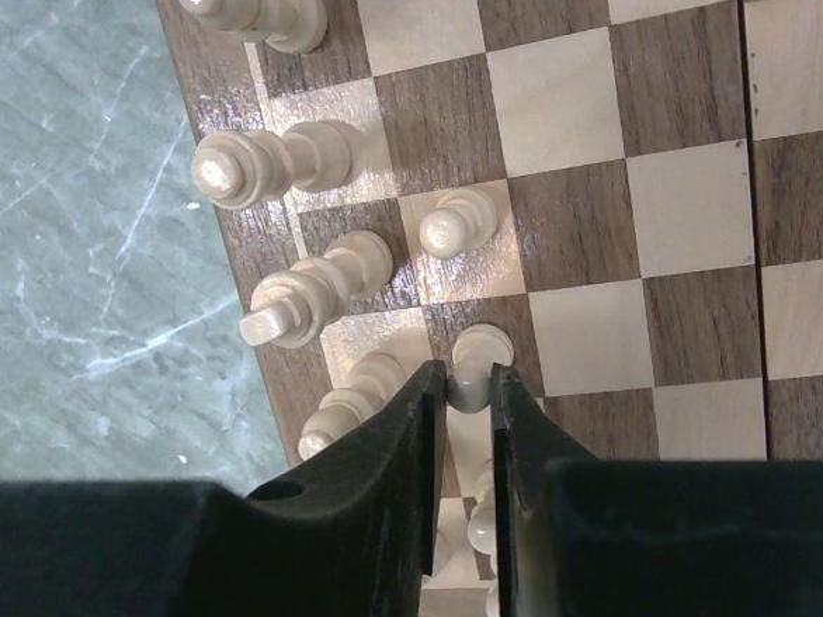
**Is the separation between the square wooden chessboard at x=757, y=139 and the tool tip below 4 centimeters? Return a boolean.**
False

